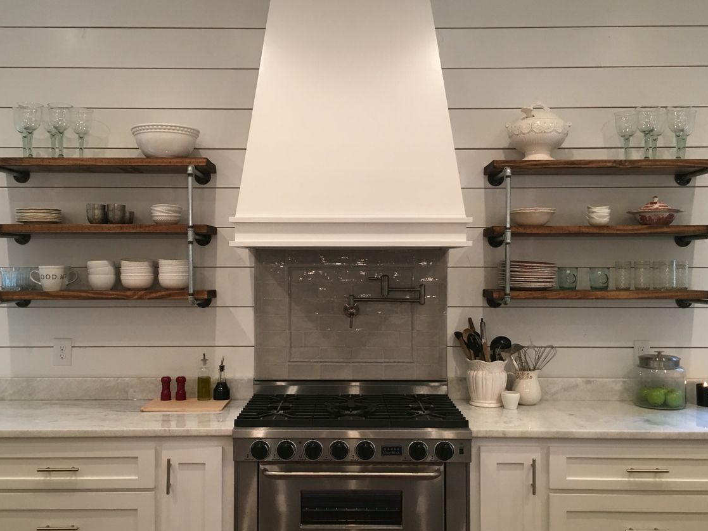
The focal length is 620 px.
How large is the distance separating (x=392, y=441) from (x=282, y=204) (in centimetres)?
100

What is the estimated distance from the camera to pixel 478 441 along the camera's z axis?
2355 millimetres

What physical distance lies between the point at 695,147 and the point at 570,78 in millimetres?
671

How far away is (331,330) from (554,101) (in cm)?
152

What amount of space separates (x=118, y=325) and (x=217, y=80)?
1.26 m

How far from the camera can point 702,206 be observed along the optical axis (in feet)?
9.73

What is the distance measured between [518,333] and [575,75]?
125cm

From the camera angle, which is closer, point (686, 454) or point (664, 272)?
point (686, 454)

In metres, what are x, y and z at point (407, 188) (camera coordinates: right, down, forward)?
(0.21, -0.30, 2.43)

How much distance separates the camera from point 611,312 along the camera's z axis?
296 centimetres

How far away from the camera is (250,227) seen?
2393 millimetres

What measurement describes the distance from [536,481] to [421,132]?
142cm

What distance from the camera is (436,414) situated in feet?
8.08

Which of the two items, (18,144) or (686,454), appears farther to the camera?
(18,144)

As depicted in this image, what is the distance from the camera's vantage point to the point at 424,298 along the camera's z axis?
2.91 m

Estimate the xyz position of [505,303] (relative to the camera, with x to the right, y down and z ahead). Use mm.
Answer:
(672, 171, 2756)

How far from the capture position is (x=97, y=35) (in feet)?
9.63

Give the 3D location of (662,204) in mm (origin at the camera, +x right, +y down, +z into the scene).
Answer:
(1360, -269, 2759)

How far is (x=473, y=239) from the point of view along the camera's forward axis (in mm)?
2951

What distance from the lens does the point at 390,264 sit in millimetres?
2909

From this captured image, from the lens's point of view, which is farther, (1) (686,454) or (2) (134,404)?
(2) (134,404)
